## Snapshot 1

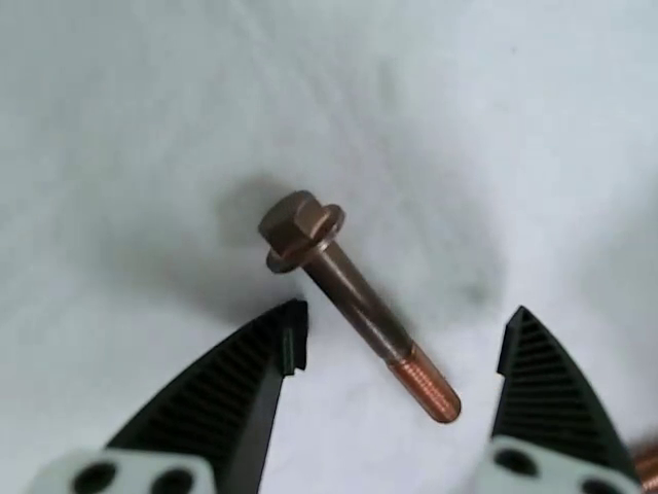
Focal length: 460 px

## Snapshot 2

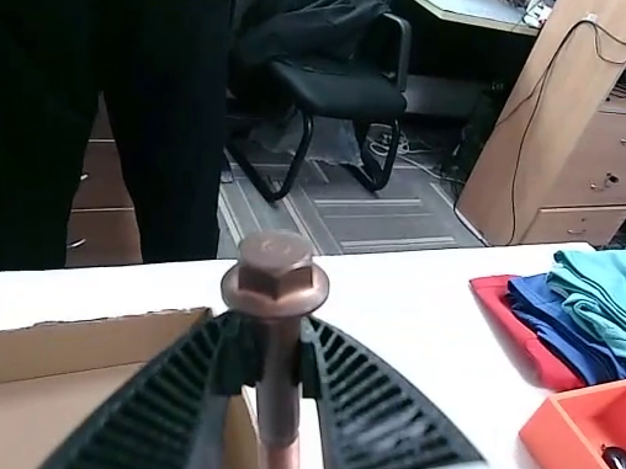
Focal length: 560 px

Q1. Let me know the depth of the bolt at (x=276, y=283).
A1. Approx. 11.5 cm

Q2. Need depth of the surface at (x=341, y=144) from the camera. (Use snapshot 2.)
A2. Approx. 240.2 cm

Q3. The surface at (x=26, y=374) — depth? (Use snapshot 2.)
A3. Approx. 39.7 cm

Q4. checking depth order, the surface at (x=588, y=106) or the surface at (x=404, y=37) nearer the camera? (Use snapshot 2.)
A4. The surface at (x=588, y=106)

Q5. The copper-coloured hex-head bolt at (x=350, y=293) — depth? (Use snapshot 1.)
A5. Approx. 11.9 cm

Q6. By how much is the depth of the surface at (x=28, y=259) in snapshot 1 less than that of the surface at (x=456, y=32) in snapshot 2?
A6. 234.2 cm

